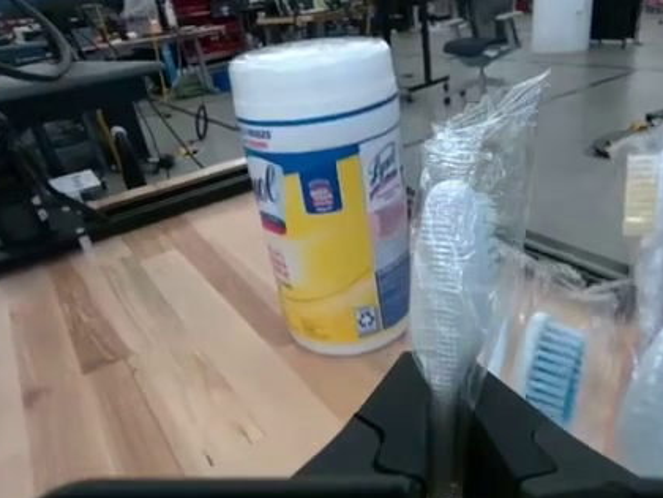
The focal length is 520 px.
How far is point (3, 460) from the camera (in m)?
0.34
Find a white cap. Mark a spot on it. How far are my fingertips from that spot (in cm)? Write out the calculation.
Where the fingertips would meet: at (436, 374), depth ≈ 10.9 cm
White cap: at (314, 78), depth ≈ 29.4 cm
Ahead = object depth − fingertip depth = 29.4 − 10.9 = 18.5 cm
Right of the fingertips ≈ -5.2 cm
Down from the fingertips ≈ -13.8 cm
Total distance = √(ahead² + right² + down²) = √(18.5² + (-5.2)² + (-13.8)²) = 23.7 cm
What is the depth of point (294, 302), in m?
0.38
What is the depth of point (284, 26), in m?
5.50
